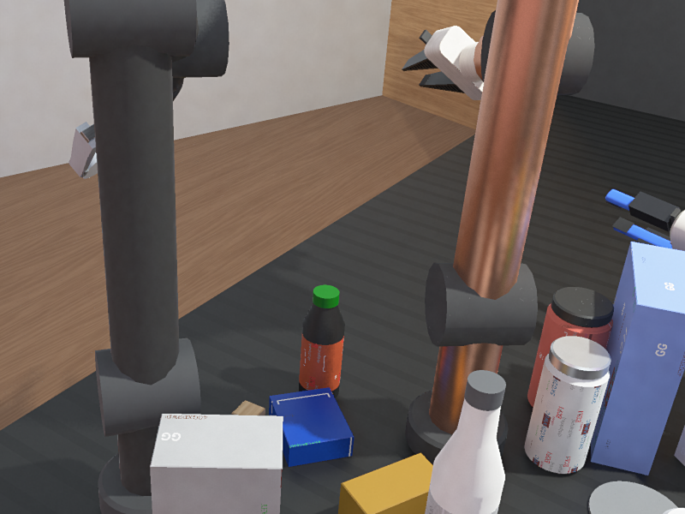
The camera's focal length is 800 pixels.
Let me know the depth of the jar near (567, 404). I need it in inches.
By my estimate, the jar near (567, 404) is 32.5 inches from the camera.
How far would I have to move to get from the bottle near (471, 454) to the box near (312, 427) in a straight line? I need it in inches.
From the bottle near (471, 454) to the box near (312, 427) it is 10.6 inches.
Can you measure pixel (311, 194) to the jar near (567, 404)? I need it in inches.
Pixel (311, 194) and the jar near (567, 404) sit about 87.0 inches from each other.
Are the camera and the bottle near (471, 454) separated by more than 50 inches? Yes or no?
no
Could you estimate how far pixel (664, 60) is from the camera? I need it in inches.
In camera coordinates, pixel (664, 60) has a depth of 80.8 inches.
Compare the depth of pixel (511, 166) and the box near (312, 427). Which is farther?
Of the two, pixel (511, 166) and the box near (312, 427), the farther is the box near (312, 427).
